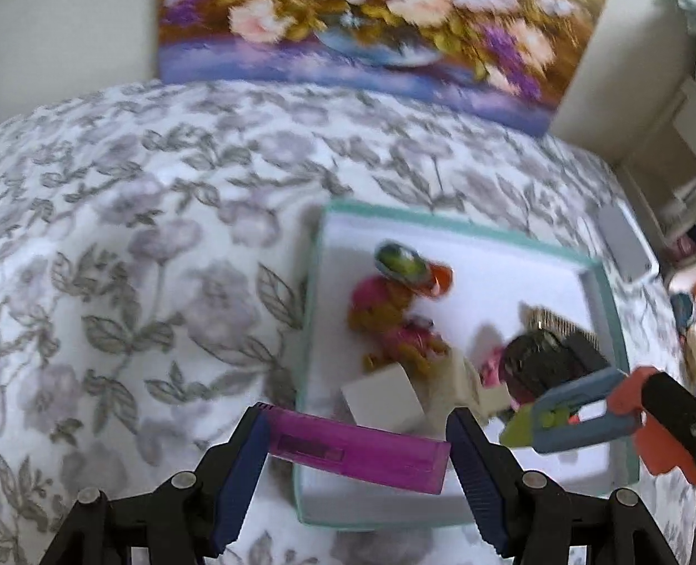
depth margin the spot at <303, 185> over the spot at <185, 496>:
241 millimeters
the spot at <416, 465> depth (from camera):
105 millimeters
nearer the camera, the spot at <481, 348> or the spot at <198, 158>:
the spot at <481, 348>
the spot at <635, 268> z-depth:
309 millimeters
the spot at <385, 75> z-depth:
399 millimeters
distance between the spot at <416, 465> and the spot at <198, 158>:
326 millimeters
measured distance the spot at <635, 268> to the spot at <385, 75>:
403 millimeters
